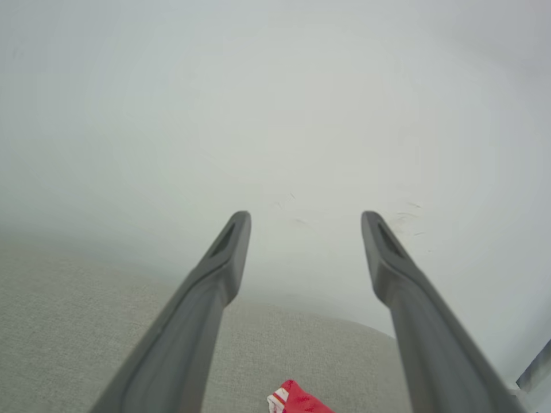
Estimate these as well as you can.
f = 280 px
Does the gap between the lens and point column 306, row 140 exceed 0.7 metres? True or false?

false

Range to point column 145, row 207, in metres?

Close to 0.579 metres.

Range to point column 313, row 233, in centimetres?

Around 57.1 centimetres.

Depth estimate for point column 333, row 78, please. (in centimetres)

46.7 centimetres, roughly.

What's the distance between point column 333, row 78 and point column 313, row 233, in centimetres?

Roughly 29.4 centimetres.

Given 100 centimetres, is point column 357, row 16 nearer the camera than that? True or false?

true

